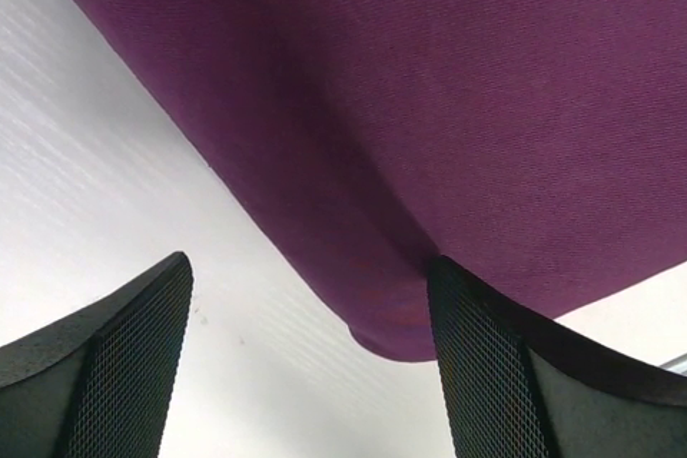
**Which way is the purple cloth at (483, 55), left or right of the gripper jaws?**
Right for the purple cloth at (483, 55).

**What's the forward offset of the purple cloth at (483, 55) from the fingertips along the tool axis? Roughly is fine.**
Approx. 2 centimetres.

